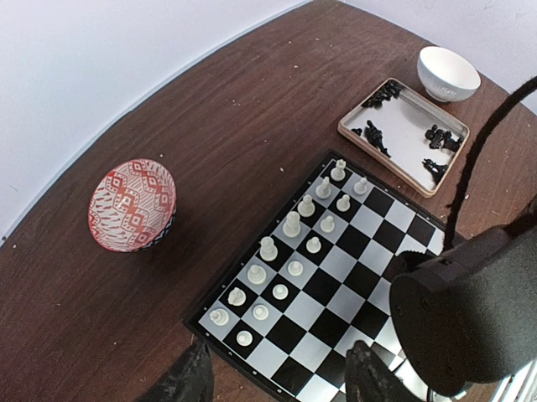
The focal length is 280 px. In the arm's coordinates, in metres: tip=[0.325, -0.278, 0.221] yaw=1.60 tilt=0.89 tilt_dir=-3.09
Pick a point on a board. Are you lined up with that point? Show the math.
Board: pixel (336, 306)
Going straight down, the gripper lands at: (284, 346)
Offset right in the image ~ 0.055 m
Offset up in the image ~ 0.042 m
Image right, in the arm's axes = (cos(yaw), sin(yaw)) = (cos(1.60), sin(1.60)) = (-0.029, 1.000)
Image up, in the arm's axes = (-sin(yaw), cos(yaw)) = (-1.000, -0.029)
Move = offset right * image right + offset up * image up = 0.055 * (-0.029, 1.000) + 0.042 * (-1.000, -0.029) = (-0.044, 0.054) m
Goal = tip + move = (0.325, -0.278) + (-0.044, 0.054) = (0.281, -0.224) m
Distance to move = sqrt((-0.044)**2 + 0.054**2) = 0.070 m
Lined up (within 0.02 m)? 0.070 >= 0.02, so no
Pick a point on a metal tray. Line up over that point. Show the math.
Metal tray: pixel (404, 119)
Going straight down, the gripper lands at: (284, 346)
Offset right in the image ~ 0.194 m
Offset up in the image ~ 0.320 m
Image right, in the arm's axes = (cos(yaw), sin(yaw)) = (cos(1.60), sin(1.60)) = (-0.029, 1.000)
Image up, in the arm's axes = (-sin(yaw), cos(yaw)) = (-1.000, -0.029)
Move = offset right * image right + offset up * image up = 0.194 * (-0.029, 1.000) + 0.320 * (-1.000, -0.029) = (-0.326, 0.185) m
Goal = tip + move = (0.325, -0.278) + (-0.326, 0.185) = (-0.001, -0.093) m
Distance to move = sqrt((-0.326)**2 + 0.185**2) = 0.375 m
Lined up to begin with (within 0.02 m)? 0.375 >= 0.02, so no
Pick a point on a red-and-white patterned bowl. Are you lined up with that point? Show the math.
Red-and-white patterned bowl: pixel (131, 213)
Going straight down, the gripper lands at: (284, 346)
Offset right in the image ~ -0.199 m
Offset up in the image ~ 0.151 m
Image right, in the arm's axes = (cos(yaw), sin(yaw)) = (cos(1.60), sin(1.60)) = (-0.029, 1.000)
Image up, in the arm's axes = (-sin(yaw), cos(yaw)) = (-1.000, -0.029)
Move = offset right * image right + offset up * image up = -0.199 * (-0.029, 1.000) + 0.151 * (-1.000, -0.029) = (-0.145, -0.203) m
Goal = tip + move = (0.325, -0.278) + (-0.145, -0.203) = (0.180, -0.481) m
Distance to move = sqrt((-0.145)**2 + (-0.203)**2) = 0.249 m
Lined up (within 0.02 m)? 0.249 >= 0.02, so no
